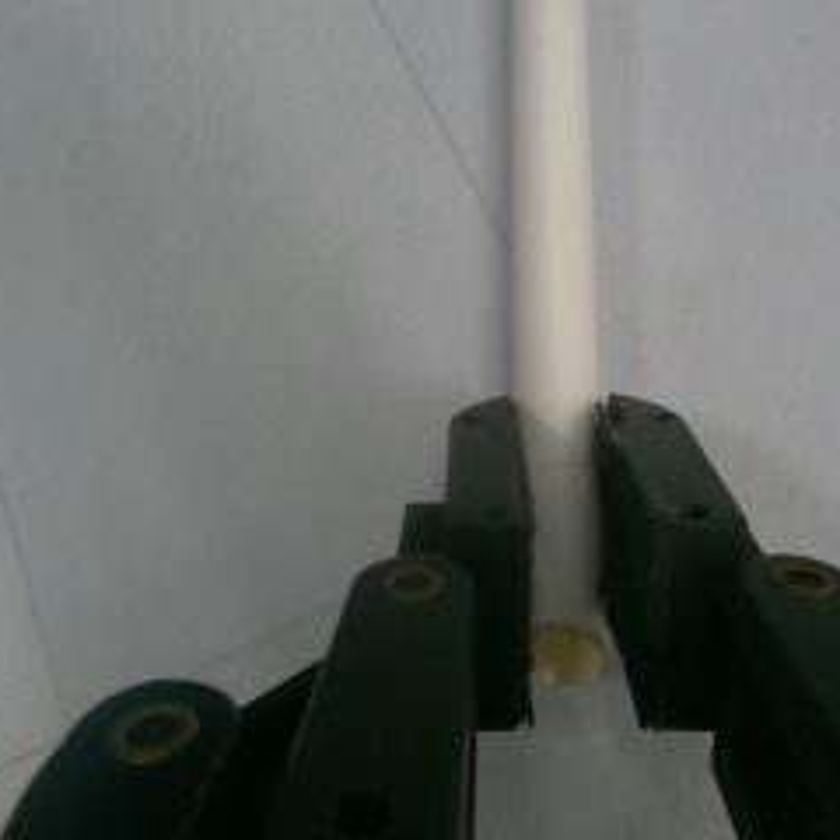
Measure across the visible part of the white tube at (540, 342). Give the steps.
Real span ≈ 1.1 cm
Edge pixels: (511, 343), (595, 341)
Span in the image = sqrt((595 - 511)^2 + (343 - 341)^2) = 84 px
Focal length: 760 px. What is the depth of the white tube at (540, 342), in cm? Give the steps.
Depth = focal length * real span / span in the image = 760 * 1.1 / 84 = 10.0 cm
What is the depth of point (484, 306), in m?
0.124
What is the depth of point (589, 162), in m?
0.121
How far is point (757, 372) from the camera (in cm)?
11.7
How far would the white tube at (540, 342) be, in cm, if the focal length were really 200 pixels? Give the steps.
Depth = focal length * real span / span in the image = 200 * 1.1 / 84 = 2.6 cm
